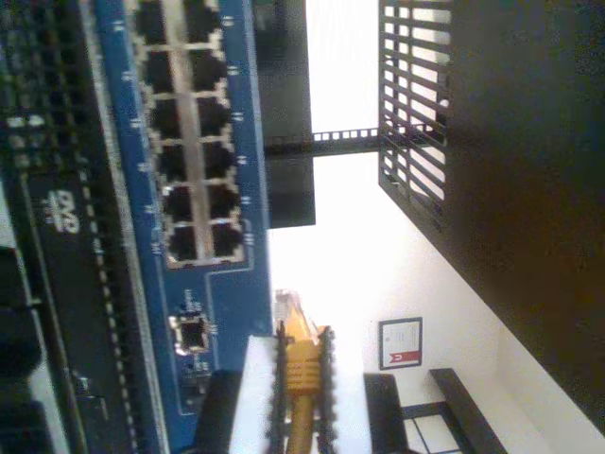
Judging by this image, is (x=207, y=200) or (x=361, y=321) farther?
(x=361, y=321)

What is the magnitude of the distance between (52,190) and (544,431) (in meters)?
3.90

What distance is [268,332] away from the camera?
214 millimetres

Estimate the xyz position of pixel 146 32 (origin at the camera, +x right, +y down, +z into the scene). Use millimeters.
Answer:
(-48, -57, 172)

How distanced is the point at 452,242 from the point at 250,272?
285 millimetres

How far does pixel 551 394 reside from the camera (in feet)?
11.17

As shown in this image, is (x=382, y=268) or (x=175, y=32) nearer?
(x=175, y=32)

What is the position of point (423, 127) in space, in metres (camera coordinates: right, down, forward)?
(0.099, -0.085, 0.500)

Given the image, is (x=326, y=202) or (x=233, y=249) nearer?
(x=233, y=249)

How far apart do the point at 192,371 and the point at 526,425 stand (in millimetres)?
4055

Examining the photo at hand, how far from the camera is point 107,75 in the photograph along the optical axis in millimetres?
172

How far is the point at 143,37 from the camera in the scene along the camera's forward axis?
0.17 meters

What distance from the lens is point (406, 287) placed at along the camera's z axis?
12.249ft

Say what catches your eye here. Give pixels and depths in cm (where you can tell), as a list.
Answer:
- yellow-orange cable (302,378)
- blue switch (204,142): 18.8 cm
- small single port (191,331): 20.9 cm

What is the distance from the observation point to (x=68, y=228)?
0.579 ft

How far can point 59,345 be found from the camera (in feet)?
0.62

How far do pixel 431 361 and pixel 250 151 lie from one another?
4021 mm

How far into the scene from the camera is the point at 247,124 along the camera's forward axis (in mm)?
186
